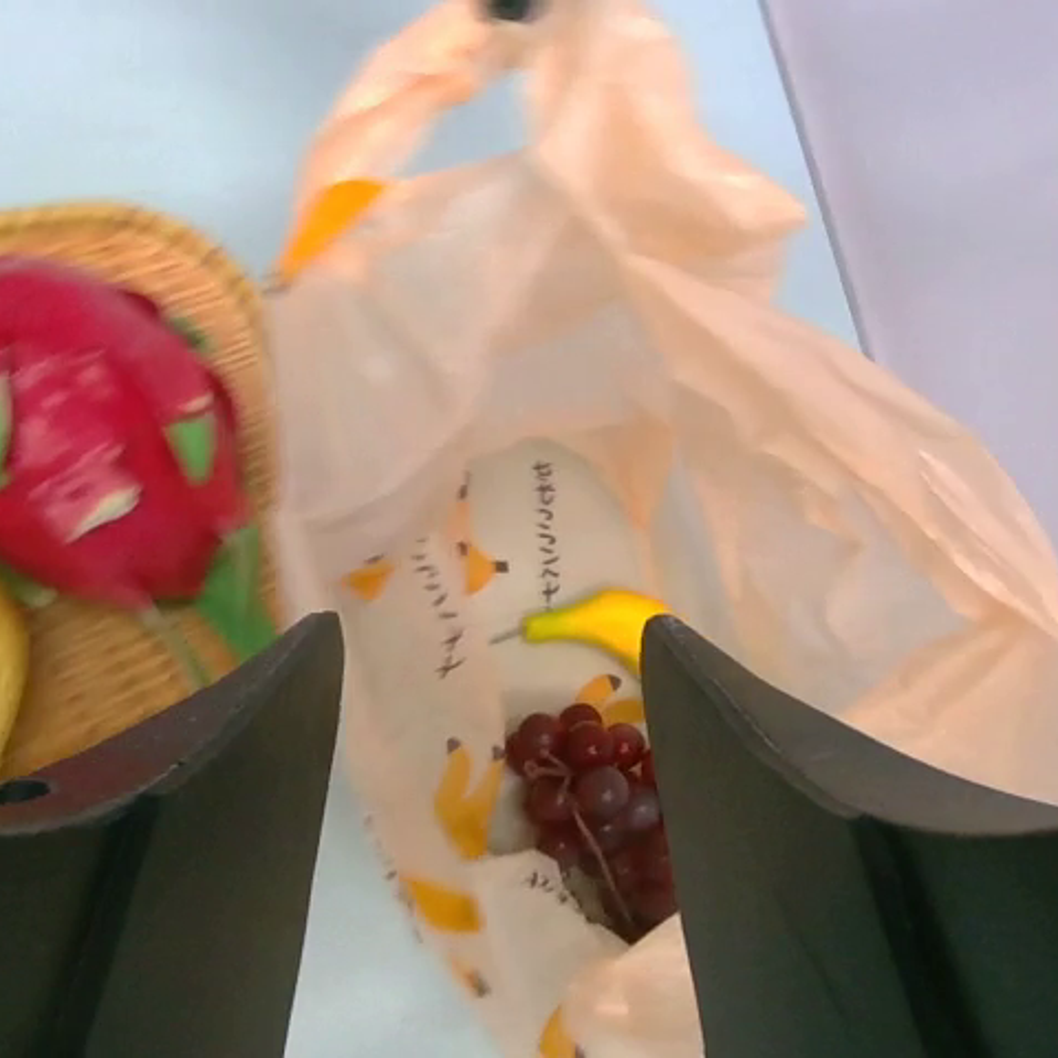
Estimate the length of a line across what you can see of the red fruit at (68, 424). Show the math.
Real span: about 8.7 cm
Endpoints: (13, 564), (122, 292)
Span in the image = sqrt((122 - 13)^2 + (564 - 292)^2) = 293 px
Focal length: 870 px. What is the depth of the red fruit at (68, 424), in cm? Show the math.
Distance = focal length * real span / span in the image = 870 * 8.7 / 293 = 25.8 cm
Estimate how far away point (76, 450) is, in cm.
23.6
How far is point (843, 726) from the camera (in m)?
0.095
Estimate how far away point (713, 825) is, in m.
0.103
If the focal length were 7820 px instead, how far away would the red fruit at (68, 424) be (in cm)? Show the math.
Distance = focal length * real span / span in the image = 7820 * 8.7 / 293 = 232.2 cm
